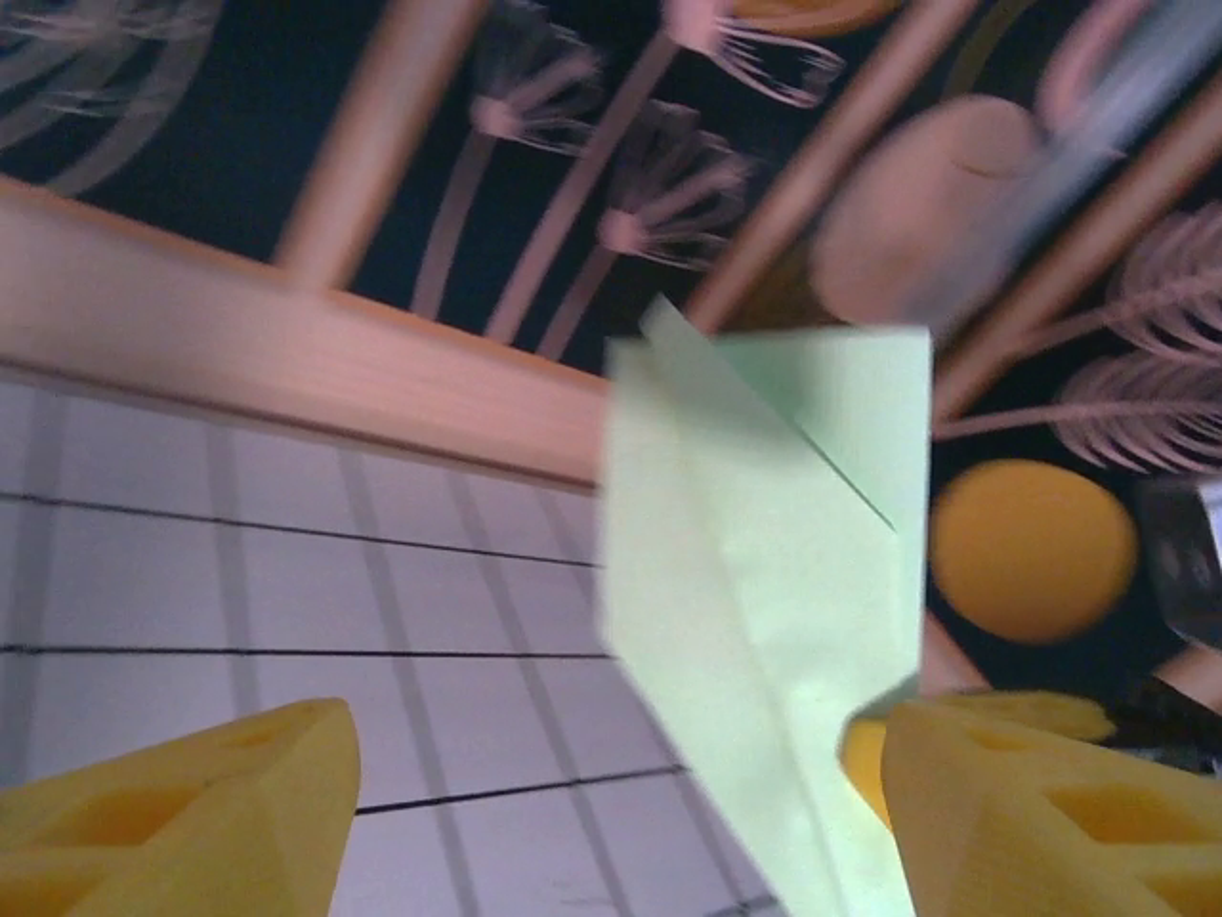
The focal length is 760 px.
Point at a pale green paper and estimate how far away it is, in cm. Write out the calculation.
Pixel: (766, 476)
Endpoints: (607, 605), (920, 617)
Size in the image = sqrt((920 - 607)**2 + (617 - 605)**2) = 313 px
Real size ~ 9.7 cm
Distance = focal length * real size / size in the image = 760 * 9.7 / 313 = 23.6 cm
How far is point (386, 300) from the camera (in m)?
0.582
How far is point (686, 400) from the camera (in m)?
0.226
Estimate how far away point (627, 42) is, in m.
0.524
